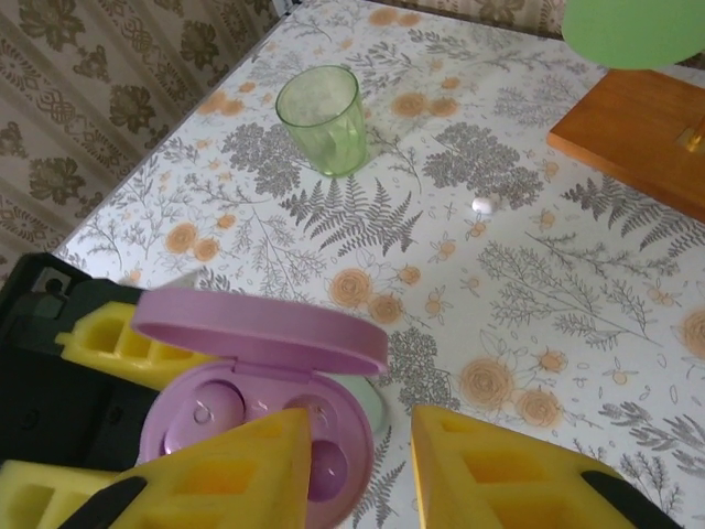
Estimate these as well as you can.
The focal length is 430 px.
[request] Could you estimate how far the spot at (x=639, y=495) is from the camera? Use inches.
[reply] 2.3 in.
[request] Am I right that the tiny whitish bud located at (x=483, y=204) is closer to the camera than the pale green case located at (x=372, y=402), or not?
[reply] No.
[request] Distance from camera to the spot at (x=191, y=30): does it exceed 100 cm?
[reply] No.
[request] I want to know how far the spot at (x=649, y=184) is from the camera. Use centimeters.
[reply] 37.5 cm.
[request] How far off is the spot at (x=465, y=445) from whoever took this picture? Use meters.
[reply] 0.072 m.
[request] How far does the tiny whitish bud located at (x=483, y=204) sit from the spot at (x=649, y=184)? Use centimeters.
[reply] 14.2 cm.
